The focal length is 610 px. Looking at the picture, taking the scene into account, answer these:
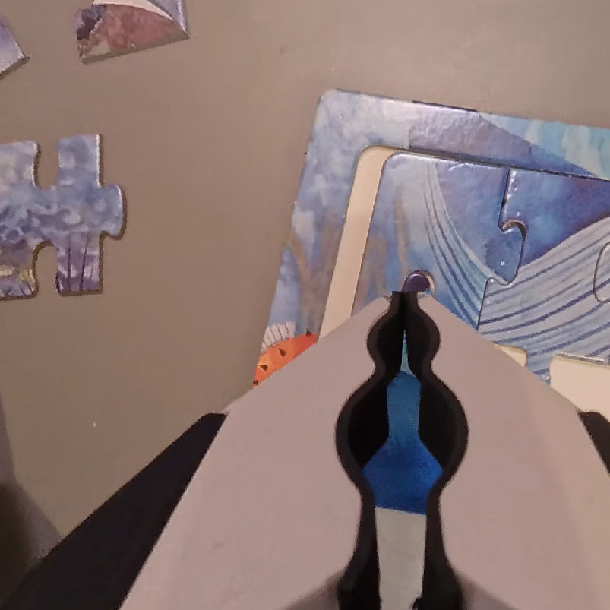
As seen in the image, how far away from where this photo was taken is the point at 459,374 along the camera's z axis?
0.329ft

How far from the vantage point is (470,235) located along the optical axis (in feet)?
0.527

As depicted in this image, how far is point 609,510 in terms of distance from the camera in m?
0.071

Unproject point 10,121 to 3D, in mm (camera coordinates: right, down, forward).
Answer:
(-86, -54, 208)

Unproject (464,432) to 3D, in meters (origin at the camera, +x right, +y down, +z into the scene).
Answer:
(0.024, 0.019, 0.088)

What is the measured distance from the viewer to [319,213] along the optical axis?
0.570 feet

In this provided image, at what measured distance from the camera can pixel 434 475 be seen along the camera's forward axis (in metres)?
0.152

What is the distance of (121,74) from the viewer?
0.199 m

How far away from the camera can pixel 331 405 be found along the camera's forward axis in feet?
0.314

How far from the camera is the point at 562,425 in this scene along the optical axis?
0.282ft

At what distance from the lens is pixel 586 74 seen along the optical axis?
0.522 feet
